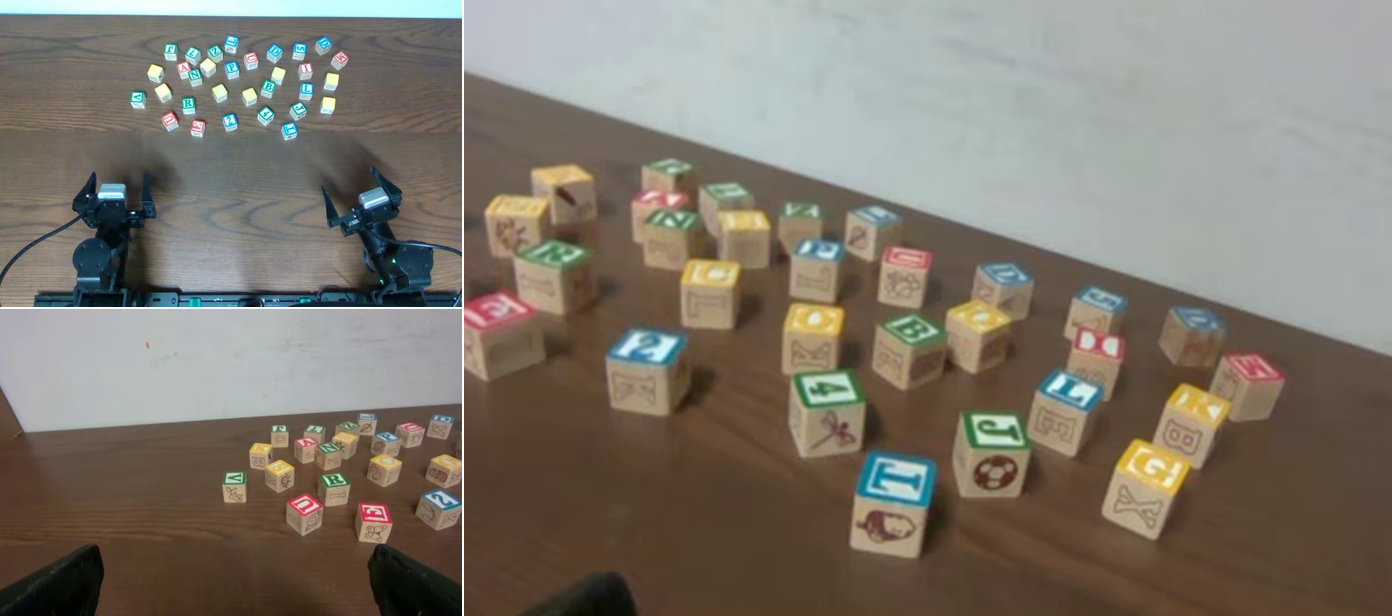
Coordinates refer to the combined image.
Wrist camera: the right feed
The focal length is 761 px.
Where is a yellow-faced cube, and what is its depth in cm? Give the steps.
Position in the image: (1150, 491)
Edge pixels: (1125, 528), (1161, 449)
Size in the image = √((1161 - 1125)² + (528 - 449)²) = 87 px
True size ≈ 4.3 cm
Depth = focal length · true size / size in the image = 761 · 4.3 / 87 = 37.6 cm
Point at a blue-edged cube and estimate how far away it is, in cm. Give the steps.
Position in the image: (893, 505)
Edge pixels: (885, 553), (900, 456)
Size in the image = √((900 - 885)² + (553 - 456)²) = 98 px
True size ≈ 4.1 cm
Depth = focal length · true size / size in the image = 761 · 4.1 / 98 = 31.8 cm
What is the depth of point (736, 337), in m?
0.446
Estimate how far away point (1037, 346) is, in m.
0.503
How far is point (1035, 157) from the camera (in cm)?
62.0
